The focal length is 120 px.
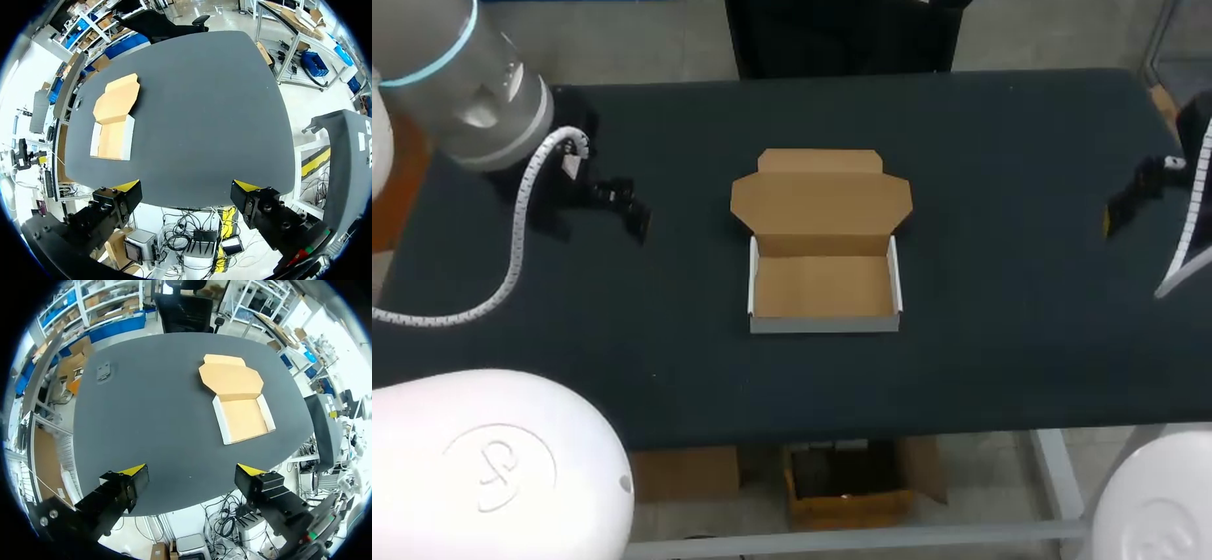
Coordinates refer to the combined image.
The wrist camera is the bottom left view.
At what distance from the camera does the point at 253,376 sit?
0.419m

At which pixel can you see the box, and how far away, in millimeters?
(242,409), 402 millimeters

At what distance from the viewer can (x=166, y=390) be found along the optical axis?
1.236 feet

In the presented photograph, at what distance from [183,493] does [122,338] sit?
7.365 ft

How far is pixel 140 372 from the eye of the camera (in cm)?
38.4

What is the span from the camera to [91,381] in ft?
1.122

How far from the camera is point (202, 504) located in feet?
2.838

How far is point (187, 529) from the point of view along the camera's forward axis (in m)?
0.769

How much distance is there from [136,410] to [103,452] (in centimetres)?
16.6

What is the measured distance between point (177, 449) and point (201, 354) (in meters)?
0.394

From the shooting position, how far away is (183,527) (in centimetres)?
77.8

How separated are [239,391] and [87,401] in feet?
1.769

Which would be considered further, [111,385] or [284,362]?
[284,362]

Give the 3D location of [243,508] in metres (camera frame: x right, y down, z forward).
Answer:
(0.495, 0.794, 0.883)

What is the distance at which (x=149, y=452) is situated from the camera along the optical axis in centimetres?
31.3

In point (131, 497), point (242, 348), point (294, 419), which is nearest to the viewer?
point (131, 497)

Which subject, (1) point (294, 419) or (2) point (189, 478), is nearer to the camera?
(2) point (189, 478)

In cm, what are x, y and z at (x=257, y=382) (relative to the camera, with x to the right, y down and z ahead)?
(25.8, -16.5, 41.2)
